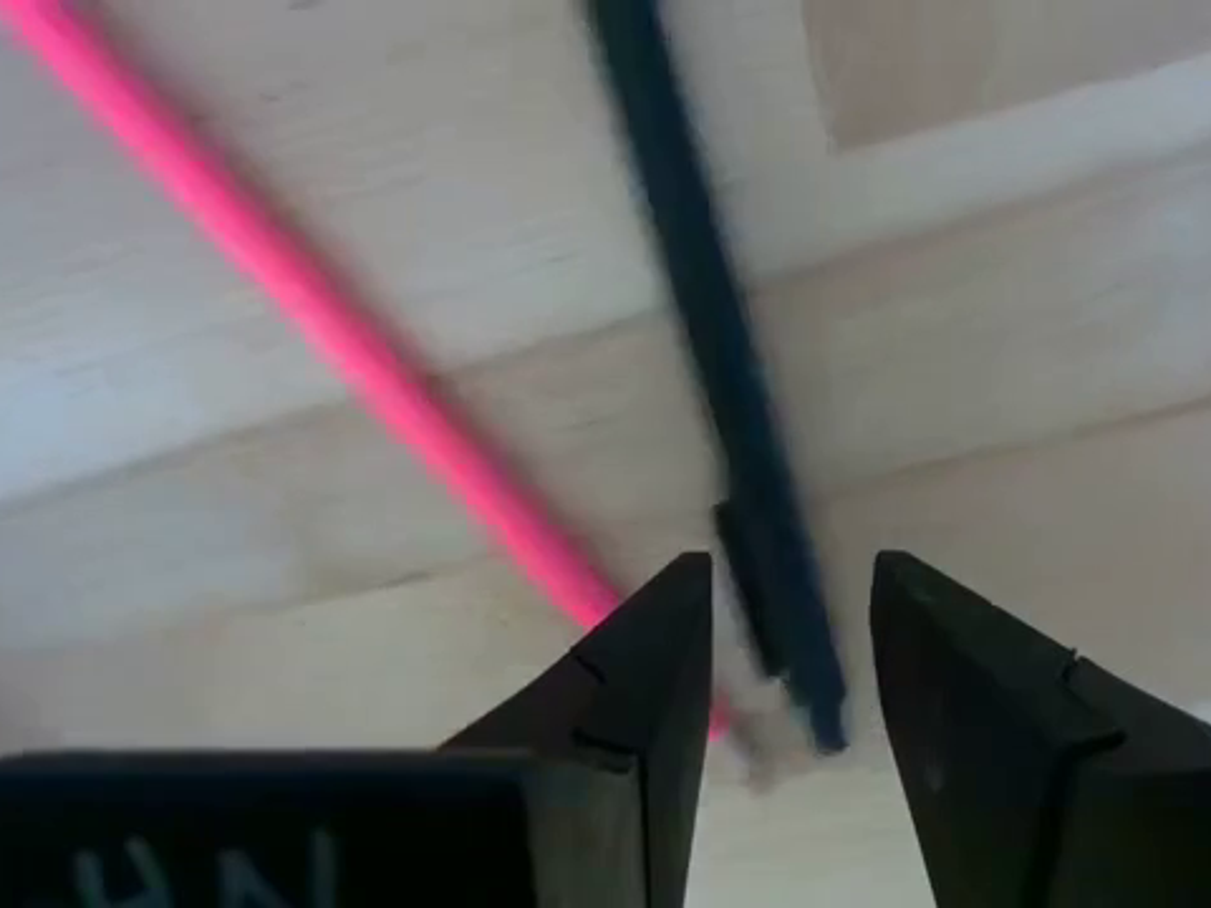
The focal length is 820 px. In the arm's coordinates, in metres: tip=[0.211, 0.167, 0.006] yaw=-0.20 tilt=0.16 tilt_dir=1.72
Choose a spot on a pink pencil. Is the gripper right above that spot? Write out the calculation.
Pink pencil: at (425, 440)
Going straight down, the gripper lands at: (789, 566)
Gap right in the image: about -0.056 m
Gap up in the image: about 0.020 m
Image right, in the arm's axes = (cos(yaw), sin(yaw)) = (cos(-0.20), sin(-0.20)) = (0.980, -0.199)
Image up, in the arm's axes = (-sin(yaw), cos(yaw)) = (0.199, 0.980)
Move = gap right * image right + gap up * image up = -0.056 * (0.980, -0.199) + 0.020 * (0.199, 0.980) = (-0.051, 0.031) m
New position = tip + move = (0.211, 0.167) + (-0.051, 0.031) = (0.160, 0.198) m
Distance to move = sqrt((-0.051)^2 + 0.031^2) = 0.060 m
Lined up (within 0.02 m)? 0.060 >= 0.02, so no
